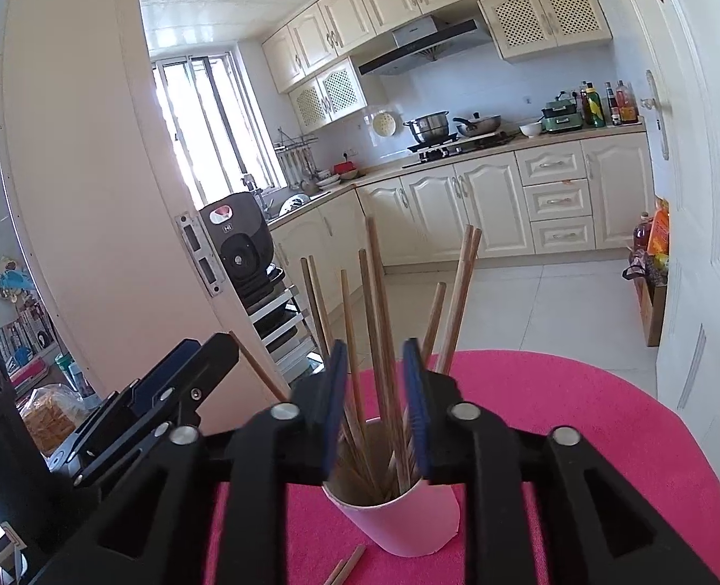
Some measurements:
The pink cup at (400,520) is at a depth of 0.18 m.
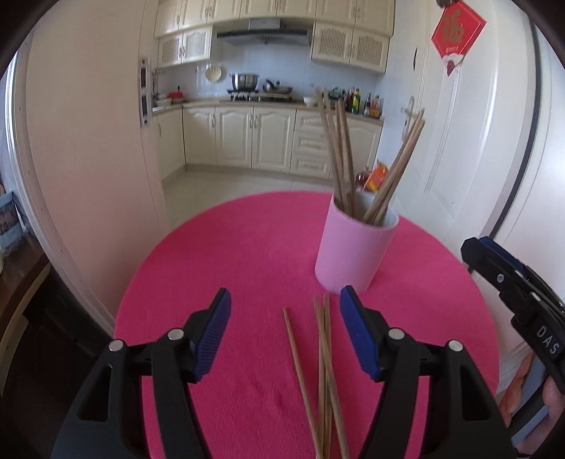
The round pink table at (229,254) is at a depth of 0.30 m.
